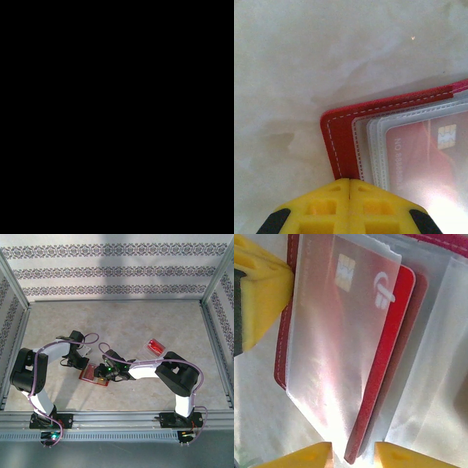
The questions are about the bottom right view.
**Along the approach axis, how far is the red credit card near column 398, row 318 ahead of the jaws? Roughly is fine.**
0.01 metres from the fingertips.

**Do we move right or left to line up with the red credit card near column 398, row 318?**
The answer is right.

